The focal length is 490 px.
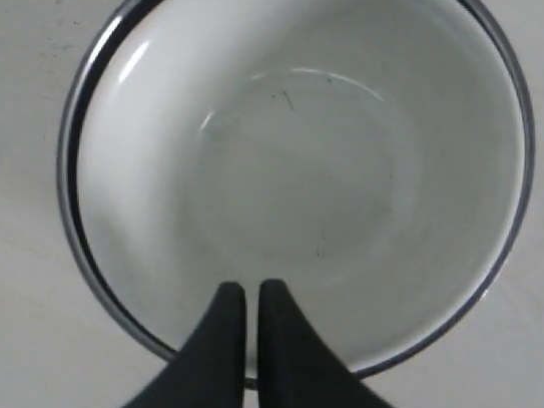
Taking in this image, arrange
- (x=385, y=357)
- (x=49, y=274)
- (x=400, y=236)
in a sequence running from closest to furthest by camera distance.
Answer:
(x=385, y=357) < (x=400, y=236) < (x=49, y=274)

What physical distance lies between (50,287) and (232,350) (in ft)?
0.578

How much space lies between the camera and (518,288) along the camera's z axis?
203 mm

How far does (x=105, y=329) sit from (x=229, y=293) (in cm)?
14.1

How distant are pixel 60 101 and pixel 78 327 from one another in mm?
111

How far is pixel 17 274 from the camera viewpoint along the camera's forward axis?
0.769 ft

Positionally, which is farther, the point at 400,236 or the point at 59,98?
the point at 59,98

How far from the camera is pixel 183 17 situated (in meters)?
0.166

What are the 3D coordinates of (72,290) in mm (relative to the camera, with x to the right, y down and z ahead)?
(-93, 40, 230)

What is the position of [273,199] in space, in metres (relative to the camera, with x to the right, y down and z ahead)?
(0.000, -0.002, 0.213)

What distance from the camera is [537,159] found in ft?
0.682

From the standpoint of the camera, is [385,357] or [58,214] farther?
[58,214]

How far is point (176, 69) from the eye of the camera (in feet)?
0.587

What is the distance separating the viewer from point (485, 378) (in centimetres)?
20.1

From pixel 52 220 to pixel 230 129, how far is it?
9.9 centimetres

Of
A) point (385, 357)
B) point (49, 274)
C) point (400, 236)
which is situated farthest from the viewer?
point (49, 274)

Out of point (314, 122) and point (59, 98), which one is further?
point (59, 98)

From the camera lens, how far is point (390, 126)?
202 mm

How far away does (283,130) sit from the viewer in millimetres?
213

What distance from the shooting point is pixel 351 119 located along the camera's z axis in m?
0.209

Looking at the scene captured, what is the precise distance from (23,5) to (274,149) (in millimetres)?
163

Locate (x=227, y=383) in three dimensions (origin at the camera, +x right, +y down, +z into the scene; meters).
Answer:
(-0.007, 0.027, 0.075)

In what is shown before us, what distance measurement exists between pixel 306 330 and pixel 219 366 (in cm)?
2.0
